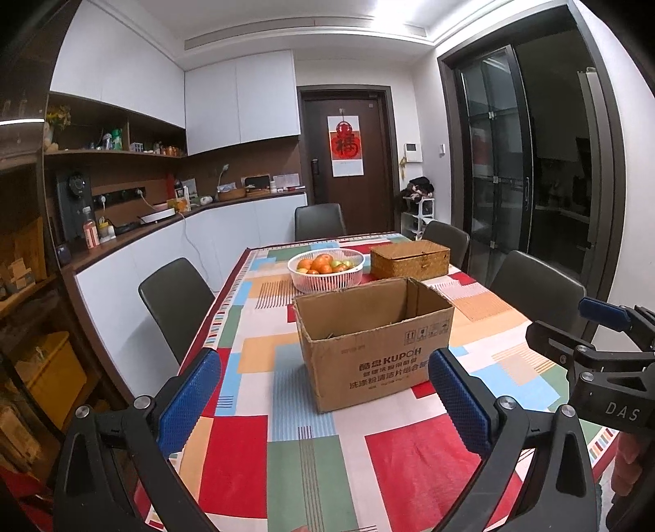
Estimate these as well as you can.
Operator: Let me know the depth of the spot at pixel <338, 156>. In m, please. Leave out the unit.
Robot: 2.43
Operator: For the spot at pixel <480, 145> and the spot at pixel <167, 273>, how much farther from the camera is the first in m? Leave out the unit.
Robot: 0.61
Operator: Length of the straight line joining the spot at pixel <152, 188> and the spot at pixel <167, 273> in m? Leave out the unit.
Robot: 1.39
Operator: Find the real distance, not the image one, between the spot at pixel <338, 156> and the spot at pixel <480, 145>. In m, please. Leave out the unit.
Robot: 1.45
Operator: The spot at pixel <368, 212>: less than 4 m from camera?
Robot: yes
